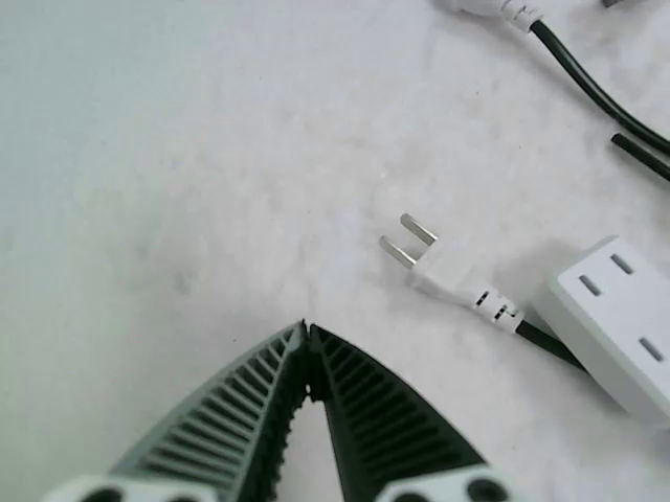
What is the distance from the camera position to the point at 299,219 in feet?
0.555

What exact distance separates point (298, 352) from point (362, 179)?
0.241 ft

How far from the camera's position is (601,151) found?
15.1cm

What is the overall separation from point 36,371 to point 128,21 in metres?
0.152

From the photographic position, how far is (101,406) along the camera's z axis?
17.0 cm

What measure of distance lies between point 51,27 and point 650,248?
0.260m

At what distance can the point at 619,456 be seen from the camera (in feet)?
0.427

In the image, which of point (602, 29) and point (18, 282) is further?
point (18, 282)

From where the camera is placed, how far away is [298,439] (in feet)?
0.490

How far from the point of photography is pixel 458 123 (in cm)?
16.4

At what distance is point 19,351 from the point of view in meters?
0.184

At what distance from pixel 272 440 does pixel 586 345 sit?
0.086 meters

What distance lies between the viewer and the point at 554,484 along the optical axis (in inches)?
5.19

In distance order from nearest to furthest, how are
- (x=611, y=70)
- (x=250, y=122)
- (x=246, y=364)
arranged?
(x=246, y=364)
(x=611, y=70)
(x=250, y=122)

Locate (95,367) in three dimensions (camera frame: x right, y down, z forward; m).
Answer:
(-0.083, 0.044, 0.175)

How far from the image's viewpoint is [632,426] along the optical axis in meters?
0.131

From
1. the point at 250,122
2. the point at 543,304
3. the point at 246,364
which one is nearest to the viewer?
the point at 246,364

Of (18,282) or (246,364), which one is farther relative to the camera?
(18,282)

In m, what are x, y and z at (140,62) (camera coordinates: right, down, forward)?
(-0.078, -0.079, 0.205)

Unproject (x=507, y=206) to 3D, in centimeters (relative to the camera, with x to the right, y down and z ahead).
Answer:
(5.9, -1.3, 15.4)

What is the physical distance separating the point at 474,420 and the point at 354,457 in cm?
6.8

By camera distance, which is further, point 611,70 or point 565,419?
point 611,70

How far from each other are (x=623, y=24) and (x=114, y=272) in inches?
7.88
